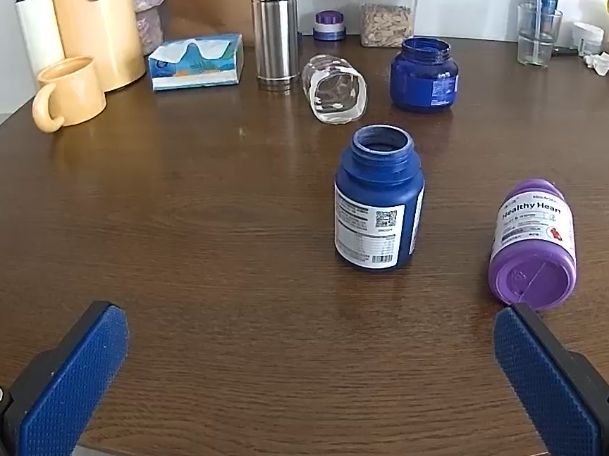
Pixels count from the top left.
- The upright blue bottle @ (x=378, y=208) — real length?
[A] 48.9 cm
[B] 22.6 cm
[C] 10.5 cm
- C
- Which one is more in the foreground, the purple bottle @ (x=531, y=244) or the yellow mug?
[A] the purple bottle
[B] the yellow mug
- A
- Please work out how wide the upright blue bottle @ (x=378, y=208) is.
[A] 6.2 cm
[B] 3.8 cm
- A
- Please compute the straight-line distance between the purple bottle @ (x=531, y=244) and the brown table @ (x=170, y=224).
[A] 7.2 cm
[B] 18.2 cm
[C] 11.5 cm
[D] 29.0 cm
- D
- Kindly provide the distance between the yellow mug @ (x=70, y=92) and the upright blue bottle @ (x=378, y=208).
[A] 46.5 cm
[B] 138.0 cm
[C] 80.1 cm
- A
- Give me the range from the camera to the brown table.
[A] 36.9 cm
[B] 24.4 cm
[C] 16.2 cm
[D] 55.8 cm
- A
